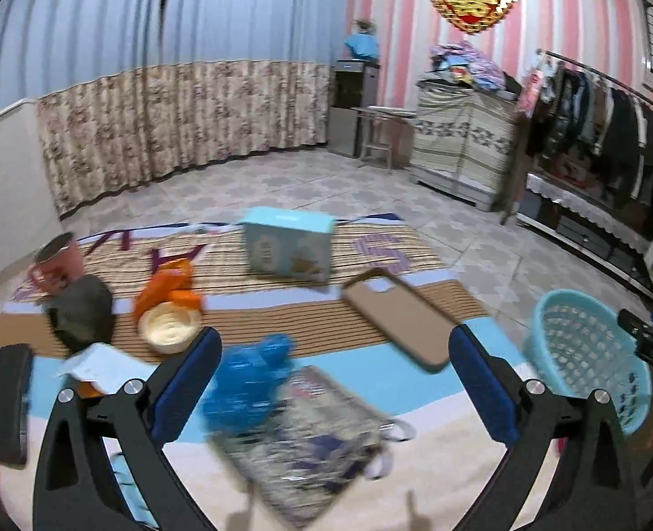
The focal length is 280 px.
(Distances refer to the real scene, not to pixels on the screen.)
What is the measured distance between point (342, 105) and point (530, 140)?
185.4cm

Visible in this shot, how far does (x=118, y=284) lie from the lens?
30.0cm

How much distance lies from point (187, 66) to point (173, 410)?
247.3 cm

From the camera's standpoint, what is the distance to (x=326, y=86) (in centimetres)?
255.7

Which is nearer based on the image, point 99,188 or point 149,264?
point 149,264

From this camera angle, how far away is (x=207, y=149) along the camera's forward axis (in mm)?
2172

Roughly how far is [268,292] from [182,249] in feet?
0.55

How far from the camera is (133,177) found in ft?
5.80

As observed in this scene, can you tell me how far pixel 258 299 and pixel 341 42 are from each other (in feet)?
10.52

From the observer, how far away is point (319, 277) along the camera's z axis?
339mm

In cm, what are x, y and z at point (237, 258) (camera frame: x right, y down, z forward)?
(-12.2, -0.9, 37.1)

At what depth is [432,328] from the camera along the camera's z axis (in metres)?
0.28

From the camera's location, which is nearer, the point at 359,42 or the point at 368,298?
the point at 368,298

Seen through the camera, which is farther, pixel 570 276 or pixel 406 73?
pixel 406 73

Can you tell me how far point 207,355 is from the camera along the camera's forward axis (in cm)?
9.3

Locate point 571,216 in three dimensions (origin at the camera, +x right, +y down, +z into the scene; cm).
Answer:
(173.0, -31.5, 138.4)

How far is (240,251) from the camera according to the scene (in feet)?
1.26
